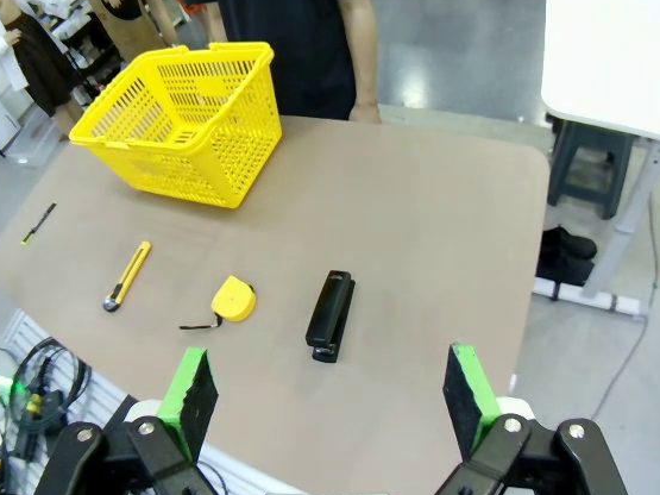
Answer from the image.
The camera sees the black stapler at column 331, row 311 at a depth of 21.0 inches.
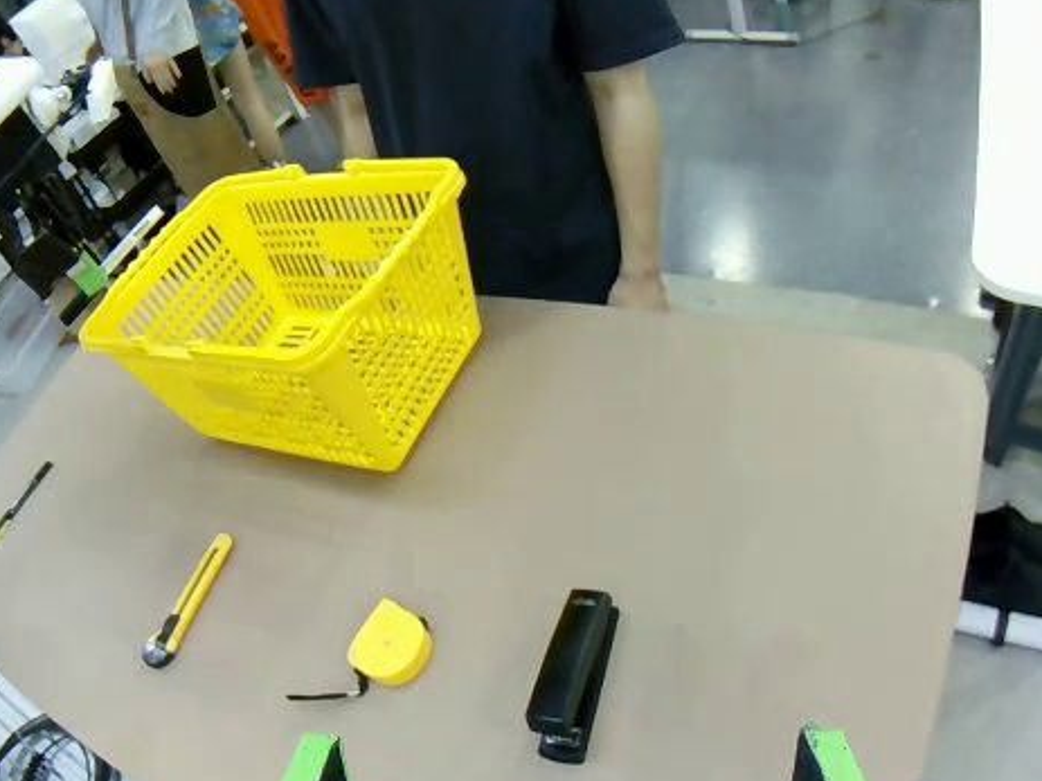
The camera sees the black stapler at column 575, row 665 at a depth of 21.0 inches.
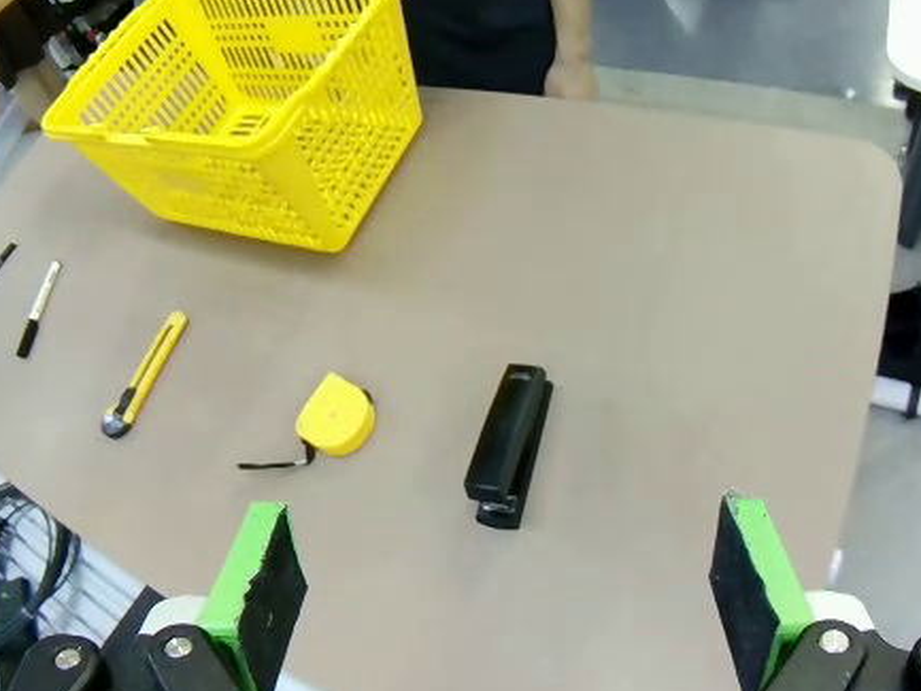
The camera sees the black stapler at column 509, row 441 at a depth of 20.8 inches.
